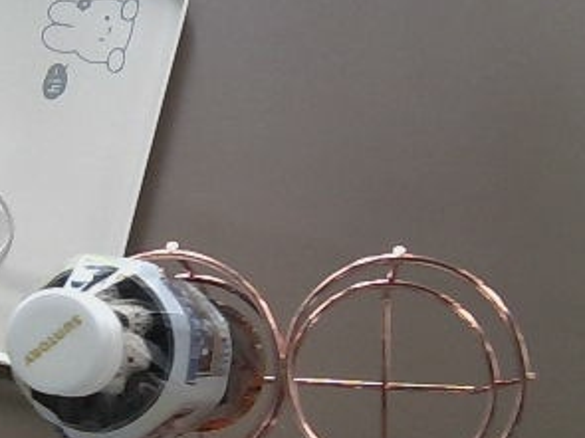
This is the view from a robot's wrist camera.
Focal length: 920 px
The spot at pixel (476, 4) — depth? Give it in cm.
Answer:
67.7 centimeters
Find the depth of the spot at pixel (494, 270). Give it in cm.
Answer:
59.9 centimeters
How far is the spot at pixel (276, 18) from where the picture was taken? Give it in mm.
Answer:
664 millimeters
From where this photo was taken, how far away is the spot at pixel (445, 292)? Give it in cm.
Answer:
59.1 centimeters
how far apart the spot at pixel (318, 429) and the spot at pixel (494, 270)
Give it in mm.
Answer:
151 millimeters
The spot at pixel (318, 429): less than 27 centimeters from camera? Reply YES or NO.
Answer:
NO
